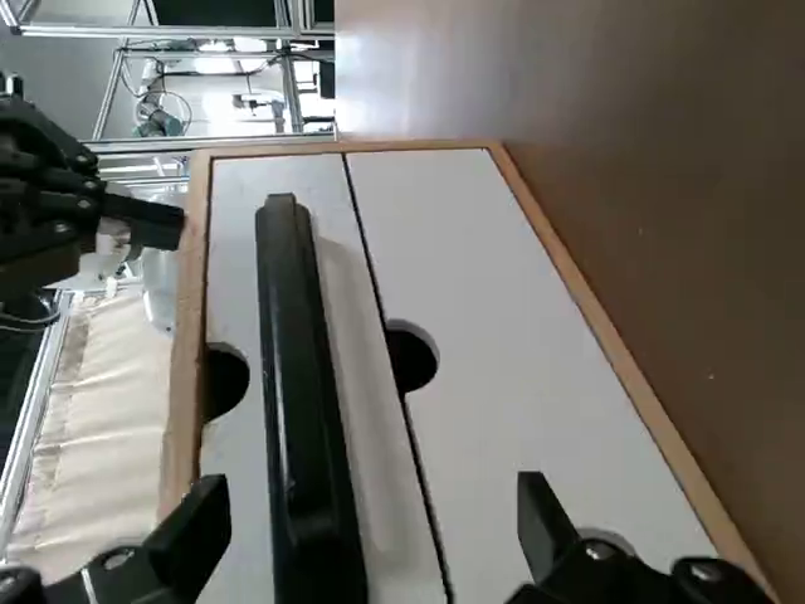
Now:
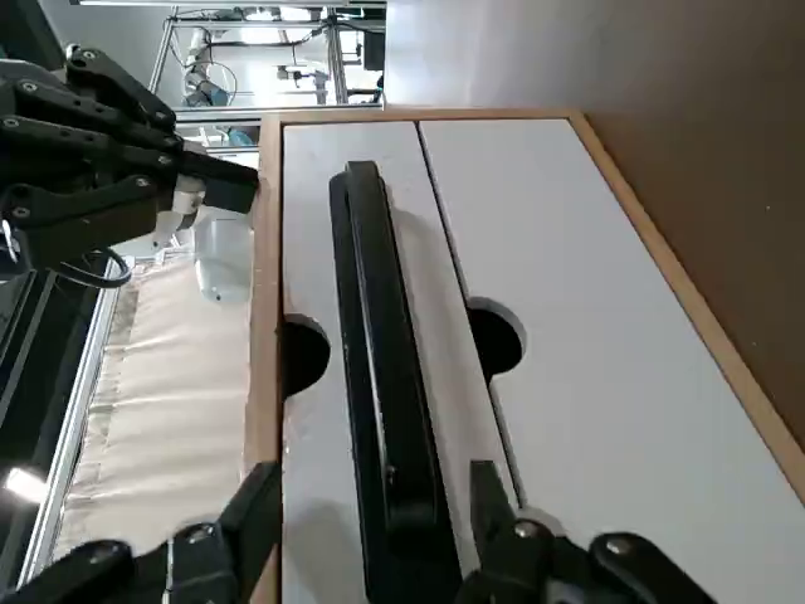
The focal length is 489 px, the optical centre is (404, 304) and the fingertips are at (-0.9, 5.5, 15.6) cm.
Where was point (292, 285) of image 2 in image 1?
[215, 314]
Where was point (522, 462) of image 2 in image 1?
[431, 471]
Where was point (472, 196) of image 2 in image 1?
[393, 224]
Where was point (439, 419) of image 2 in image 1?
[353, 436]
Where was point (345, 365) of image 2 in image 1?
[263, 388]
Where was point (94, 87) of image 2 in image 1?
[11, 133]
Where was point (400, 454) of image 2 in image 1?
[302, 469]
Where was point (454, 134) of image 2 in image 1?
[379, 165]
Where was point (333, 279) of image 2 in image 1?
[256, 307]
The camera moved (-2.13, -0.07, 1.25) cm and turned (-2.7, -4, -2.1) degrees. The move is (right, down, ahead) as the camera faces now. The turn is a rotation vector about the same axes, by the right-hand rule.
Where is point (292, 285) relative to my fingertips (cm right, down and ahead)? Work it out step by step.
Match in image 1: (215, 314)
Lens distortion: small
With the camera's turn undone = (215, 314) rotated by (2.7, 4, 2.1) degrees = (253, 285)
Disparity in x = 253 - 292 = -39 px
Pixels from centre = 253 - 404 = -151 px
Depth = (focal length * move right - pixels from centre * move ahead) / disparity = (489 * (-2.13) - (-151) * 1.25) / (-39) = (-1041.57 - (-188.75)) / (-39) = -852.82 / (-39) = 21.9 cm
Right of the camera = (x - centre x) * depth / focal length = (292 - 404) * 21.9 / 489 = -5.0 cm
Down from the camera = (y - centre y) * depth / focal length = (285 - 304) * 21.9 / 489 = -0.9 cm
From the fingertips = (right, down, depth) - fingertips = (-5.0, -0.9, 21.9) - (-0.9, 5.5, 15.6) = (-4.1, -6.4, 6.3) cm
If I closed now, would that point be between the fingertips? no
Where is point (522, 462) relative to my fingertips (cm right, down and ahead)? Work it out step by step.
Match in image 1: (431, 471)
Lens distortion: small
With the camera's turn undone = (431, 471) rotated by (2.7, 4, 2.1) degrees = (459, 448)
Disparity in x = 459 - 522 = -63 px
Pixels from centre = 459 - 404 = 55 px
Depth = (focal length * move right - pixels from centre * move ahead) / disparity = (489 * (-2.13) - 55 * 1.25) / (-63) = (-1041.57 - 68.75) / (-63) = -1110.32 / (-63) = 17.6 cm
Right of the camera = (x - centre x) * depth / focal length = (522 - 404) * 17.6 / 489 = 4.2 cm
Down from the camera = (y - centre y) * depth / focal length = (462 - 304) * 17.6 / 489 = 5.7 cm
From the fingertips = (right, down, depth) - fingertips = (4.2, 5.7, 17.6) - (-0.9, 5.5, 15.6) = (5.1, 0.2, 2.0) cm
If I closed now, would that point be between the fingertips? no
